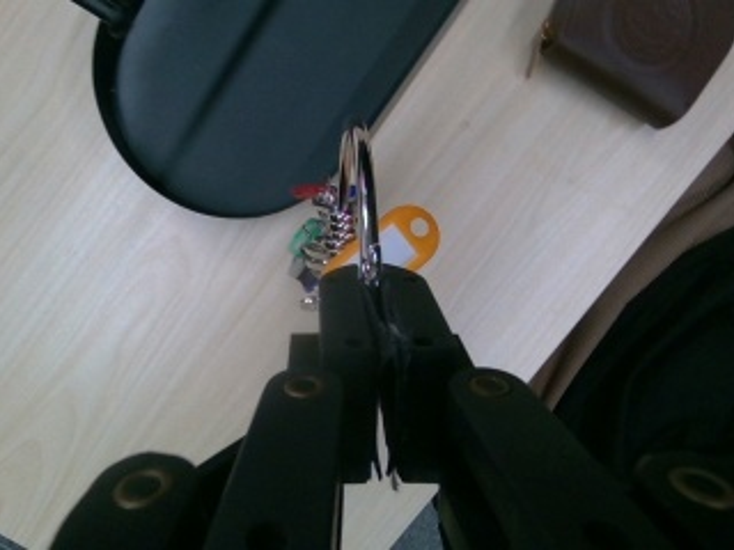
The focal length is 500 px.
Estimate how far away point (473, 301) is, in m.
0.34
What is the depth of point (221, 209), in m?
0.31
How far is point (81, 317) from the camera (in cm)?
31.5
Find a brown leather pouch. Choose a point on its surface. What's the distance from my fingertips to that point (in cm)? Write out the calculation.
Where the fingertips would meet: at (363, 308), depth: about 11.4 cm
Brown leather pouch: at (643, 46), depth: about 28.9 cm
Ahead = object depth - fingertip depth = 28.9 - 11.4 = 17.5 cm
Right of the fingertips: about 17.9 cm
Down from the fingertips: about -14.1 cm
Total distance = sqrt(ahead^2 + right^2 + down^2) = sqrt(17.5^2 + 17.9^2 + (-14.1)^2) = 28.7 cm
